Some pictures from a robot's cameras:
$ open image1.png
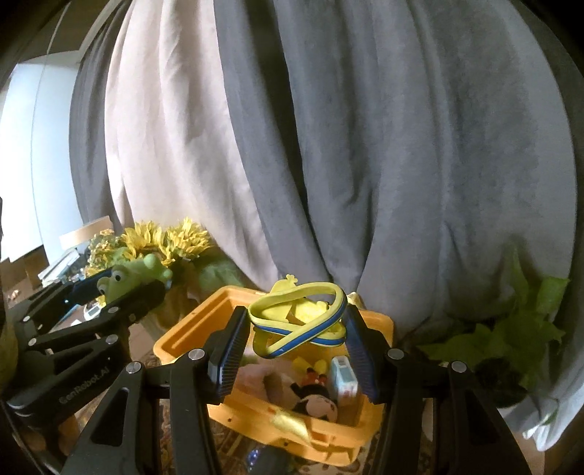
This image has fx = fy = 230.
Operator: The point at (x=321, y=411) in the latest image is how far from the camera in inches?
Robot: 9.1 in
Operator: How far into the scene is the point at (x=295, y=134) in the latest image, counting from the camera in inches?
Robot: 11.6 in
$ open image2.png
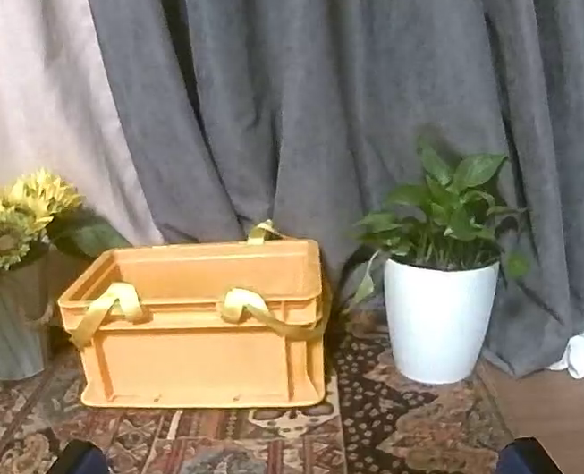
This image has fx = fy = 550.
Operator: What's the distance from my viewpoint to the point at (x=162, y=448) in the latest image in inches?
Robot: 21.6 in
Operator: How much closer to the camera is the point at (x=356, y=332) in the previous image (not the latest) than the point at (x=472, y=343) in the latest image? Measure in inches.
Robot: 21.1 in
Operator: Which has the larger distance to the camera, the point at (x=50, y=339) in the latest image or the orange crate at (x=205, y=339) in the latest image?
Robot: the point at (x=50, y=339) in the latest image
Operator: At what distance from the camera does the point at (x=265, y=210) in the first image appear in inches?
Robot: 13.3 in
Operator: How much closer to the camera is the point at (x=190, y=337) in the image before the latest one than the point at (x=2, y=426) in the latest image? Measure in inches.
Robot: 11.0 in
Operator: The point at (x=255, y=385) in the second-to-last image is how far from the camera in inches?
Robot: 10.5 in
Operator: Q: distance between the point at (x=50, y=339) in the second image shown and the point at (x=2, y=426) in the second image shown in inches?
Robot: 6.8 in
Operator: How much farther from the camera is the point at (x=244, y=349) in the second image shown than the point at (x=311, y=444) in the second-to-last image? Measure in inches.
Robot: 17.2 in
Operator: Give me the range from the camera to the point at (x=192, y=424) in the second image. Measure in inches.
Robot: 23.0 in
